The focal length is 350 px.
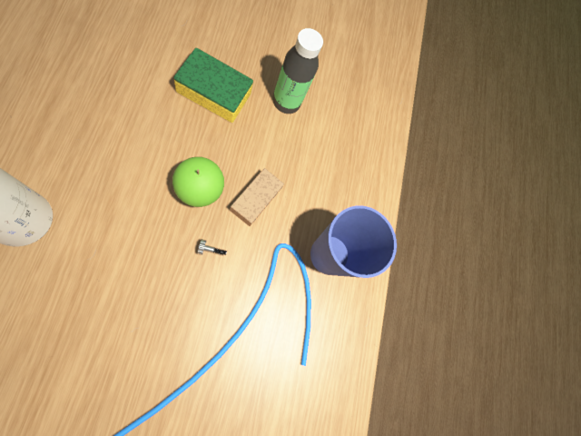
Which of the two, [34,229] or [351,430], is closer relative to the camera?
[34,229]

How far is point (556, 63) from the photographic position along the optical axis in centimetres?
201.7

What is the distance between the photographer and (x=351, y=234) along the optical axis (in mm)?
454

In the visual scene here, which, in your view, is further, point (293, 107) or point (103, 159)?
point (293, 107)

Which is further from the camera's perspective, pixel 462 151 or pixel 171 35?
pixel 462 151

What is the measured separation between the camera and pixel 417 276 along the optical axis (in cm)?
148.6

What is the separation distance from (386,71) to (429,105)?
4.279 feet

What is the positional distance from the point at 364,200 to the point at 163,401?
361 mm

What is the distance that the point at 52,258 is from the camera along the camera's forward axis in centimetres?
40.1

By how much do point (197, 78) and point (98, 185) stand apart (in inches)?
7.35

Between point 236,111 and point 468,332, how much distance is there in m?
1.448

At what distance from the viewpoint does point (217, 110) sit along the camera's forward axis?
0.478 m

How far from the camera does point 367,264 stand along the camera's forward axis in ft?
1.373

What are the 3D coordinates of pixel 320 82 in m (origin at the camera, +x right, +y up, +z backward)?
(0.048, 0.212, -0.544)

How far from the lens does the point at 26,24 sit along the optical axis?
0.461 meters

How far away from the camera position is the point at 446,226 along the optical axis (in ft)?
5.183

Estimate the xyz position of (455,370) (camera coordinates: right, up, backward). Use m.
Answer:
(0.673, -0.621, -1.423)
